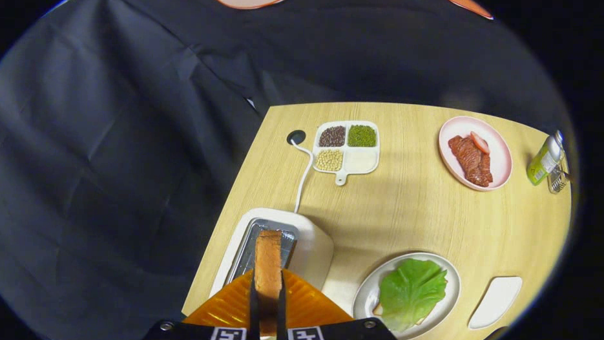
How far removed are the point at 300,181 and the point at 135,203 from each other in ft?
1.936

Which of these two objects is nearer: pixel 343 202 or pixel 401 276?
pixel 401 276

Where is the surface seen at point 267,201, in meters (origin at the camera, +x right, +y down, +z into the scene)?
(-0.083, 0.088, 0.498)

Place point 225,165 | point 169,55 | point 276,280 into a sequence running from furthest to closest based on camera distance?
point 225,165, point 169,55, point 276,280

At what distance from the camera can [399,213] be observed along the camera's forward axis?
379mm

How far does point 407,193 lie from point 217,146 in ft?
2.463

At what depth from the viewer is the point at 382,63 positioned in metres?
0.506

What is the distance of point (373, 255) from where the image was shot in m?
0.352

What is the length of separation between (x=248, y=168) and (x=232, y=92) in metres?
0.462

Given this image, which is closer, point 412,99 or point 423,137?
point 423,137

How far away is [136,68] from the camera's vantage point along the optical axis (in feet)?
1.675

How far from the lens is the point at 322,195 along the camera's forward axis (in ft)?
1.506

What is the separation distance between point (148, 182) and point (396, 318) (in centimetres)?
84.6

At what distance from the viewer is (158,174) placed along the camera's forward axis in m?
0.652

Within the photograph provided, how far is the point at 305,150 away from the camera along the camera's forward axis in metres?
0.533

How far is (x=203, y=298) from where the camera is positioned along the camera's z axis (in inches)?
15.60

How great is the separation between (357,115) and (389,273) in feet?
1.466

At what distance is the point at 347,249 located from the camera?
0.375 metres

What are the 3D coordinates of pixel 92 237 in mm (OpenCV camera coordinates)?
(-700, 249, 410)

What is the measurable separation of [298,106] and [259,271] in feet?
2.073

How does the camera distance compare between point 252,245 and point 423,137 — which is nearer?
point 252,245

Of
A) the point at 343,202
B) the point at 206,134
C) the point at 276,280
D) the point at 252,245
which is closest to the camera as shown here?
the point at 276,280

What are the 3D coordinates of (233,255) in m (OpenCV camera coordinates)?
(-0.097, 0.144, 0.275)
